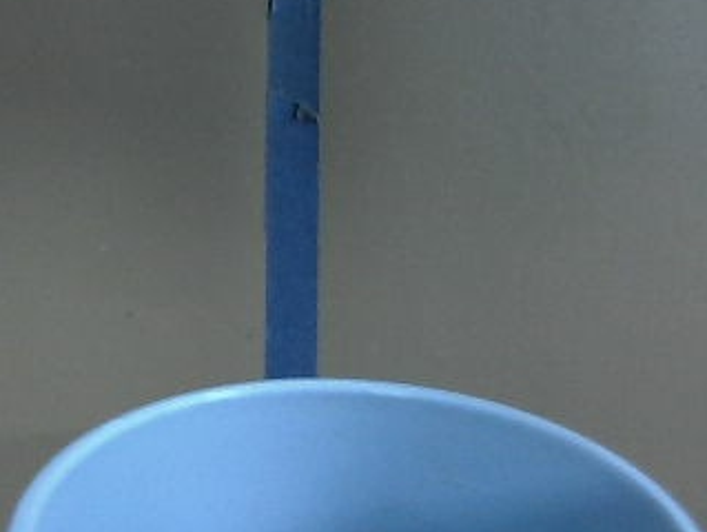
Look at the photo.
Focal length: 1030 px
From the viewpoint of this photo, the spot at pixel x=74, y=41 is 18.4 centimeters away.
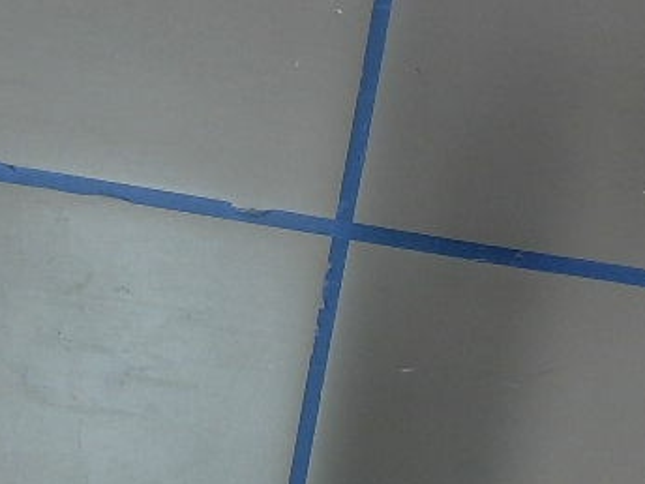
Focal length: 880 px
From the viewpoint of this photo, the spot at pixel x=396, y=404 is 50.0 centimeters away.
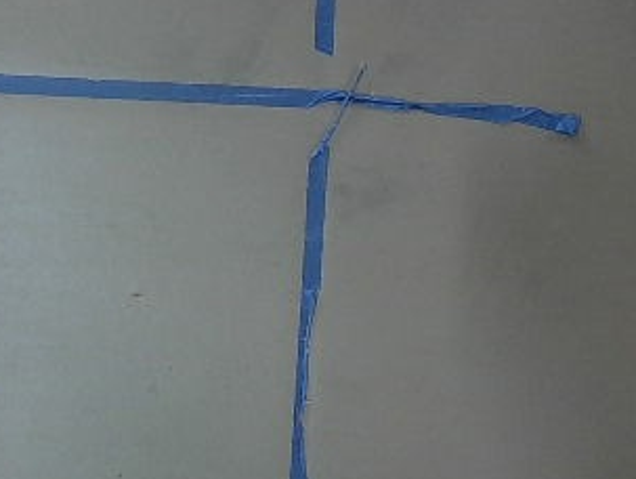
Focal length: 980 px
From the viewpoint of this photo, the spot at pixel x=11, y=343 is 52.9 centimeters away.
